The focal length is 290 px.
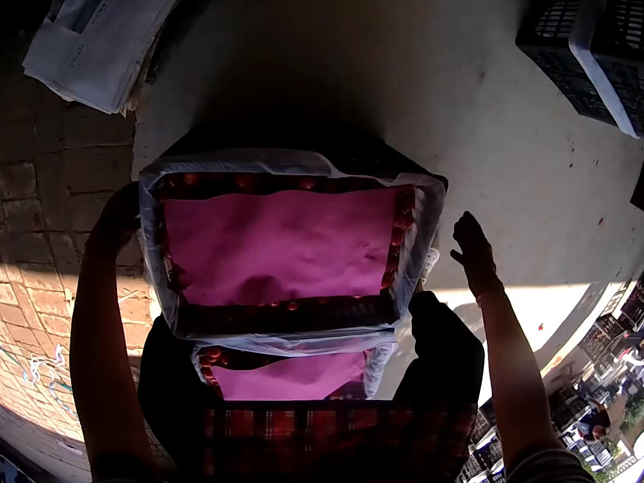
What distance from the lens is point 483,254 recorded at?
0.39 m

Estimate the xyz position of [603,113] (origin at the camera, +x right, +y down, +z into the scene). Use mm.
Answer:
(941, -468, 579)

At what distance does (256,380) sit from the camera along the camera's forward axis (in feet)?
2.03

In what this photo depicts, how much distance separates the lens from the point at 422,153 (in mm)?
731

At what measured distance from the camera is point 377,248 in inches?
21.05

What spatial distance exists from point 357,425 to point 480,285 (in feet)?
0.94

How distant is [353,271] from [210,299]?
278 mm

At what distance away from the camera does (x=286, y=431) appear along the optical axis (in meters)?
0.39

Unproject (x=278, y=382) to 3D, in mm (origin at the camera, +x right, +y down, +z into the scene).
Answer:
(-110, 330, 635)

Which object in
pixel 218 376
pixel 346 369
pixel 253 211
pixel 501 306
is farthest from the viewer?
pixel 346 369

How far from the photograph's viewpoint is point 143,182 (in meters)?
0.36

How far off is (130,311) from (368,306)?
0.77m

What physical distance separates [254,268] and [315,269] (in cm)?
11.3

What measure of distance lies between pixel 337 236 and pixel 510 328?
12.56 inches

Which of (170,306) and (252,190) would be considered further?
(170,306)

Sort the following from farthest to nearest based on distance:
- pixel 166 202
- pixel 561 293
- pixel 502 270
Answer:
1. pixel 561 293
2. pixel 502 270
3. pixel 166 202

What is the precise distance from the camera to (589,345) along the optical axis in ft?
5.83

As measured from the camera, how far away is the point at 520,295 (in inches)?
45.57

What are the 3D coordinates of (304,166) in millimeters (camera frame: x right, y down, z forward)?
(-26, -105, 402)

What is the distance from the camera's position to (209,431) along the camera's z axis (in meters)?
0.37

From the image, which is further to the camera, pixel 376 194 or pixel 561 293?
pixel 561 293

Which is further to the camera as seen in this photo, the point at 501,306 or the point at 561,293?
the point at 561,293

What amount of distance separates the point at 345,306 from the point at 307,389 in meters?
0.25
